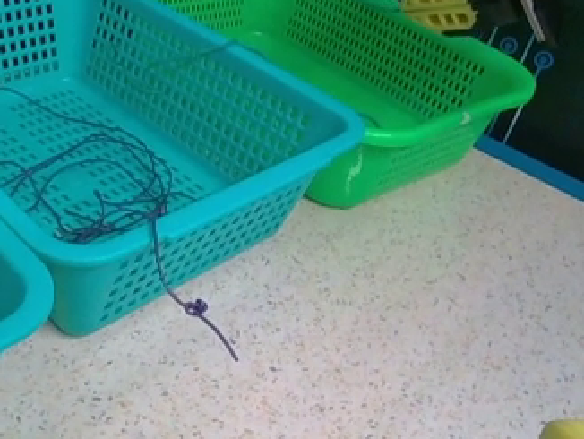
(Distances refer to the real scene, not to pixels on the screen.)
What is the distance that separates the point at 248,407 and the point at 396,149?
0.770 feet

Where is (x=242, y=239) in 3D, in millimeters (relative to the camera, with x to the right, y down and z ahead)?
(-35, 13, 482)

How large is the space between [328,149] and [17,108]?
310 mm

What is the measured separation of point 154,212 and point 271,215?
94 mm

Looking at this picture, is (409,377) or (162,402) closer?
(162,402)

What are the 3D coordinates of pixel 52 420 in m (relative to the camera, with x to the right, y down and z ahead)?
(-0.132, 0.111, 0.372)

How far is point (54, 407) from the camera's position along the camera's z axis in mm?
378

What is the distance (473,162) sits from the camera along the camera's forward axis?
2.341 feet

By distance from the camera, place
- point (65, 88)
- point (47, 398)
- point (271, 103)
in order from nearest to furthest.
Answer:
point (47, 398)
point (271, 103)
point (65, 88)

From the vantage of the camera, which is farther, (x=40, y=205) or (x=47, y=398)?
(x=40, y=205)

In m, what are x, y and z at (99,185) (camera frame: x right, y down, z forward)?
(-0.153, -0.027, 0.540)

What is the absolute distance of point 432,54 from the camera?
0.718 metres

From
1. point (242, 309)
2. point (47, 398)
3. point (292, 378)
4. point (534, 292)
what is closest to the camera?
point (47, 398)

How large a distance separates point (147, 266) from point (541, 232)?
1.248ft

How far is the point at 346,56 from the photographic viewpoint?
784 millimetres

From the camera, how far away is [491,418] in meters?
0.454

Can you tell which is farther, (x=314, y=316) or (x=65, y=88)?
(x=65, y=88)

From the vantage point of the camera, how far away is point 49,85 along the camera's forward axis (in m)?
0.634

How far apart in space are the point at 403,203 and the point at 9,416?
0.380 meters

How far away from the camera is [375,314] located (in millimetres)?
504

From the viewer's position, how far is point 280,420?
1.352 feet

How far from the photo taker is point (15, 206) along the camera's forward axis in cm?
34.3
